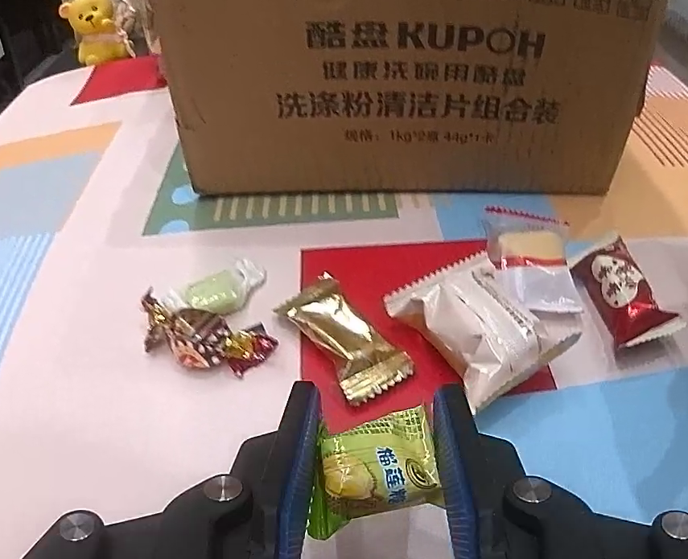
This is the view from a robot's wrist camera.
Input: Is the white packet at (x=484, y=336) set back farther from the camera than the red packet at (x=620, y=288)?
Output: No.
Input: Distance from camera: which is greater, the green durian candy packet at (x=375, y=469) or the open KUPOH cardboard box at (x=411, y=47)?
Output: open KUPOH cardboard box
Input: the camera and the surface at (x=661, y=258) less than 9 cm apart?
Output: No.
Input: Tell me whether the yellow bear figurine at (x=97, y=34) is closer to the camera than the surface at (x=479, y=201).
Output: No.
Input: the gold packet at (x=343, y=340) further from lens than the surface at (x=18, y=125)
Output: No.
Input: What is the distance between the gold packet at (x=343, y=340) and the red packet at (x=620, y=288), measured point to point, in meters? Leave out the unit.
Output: 0.117
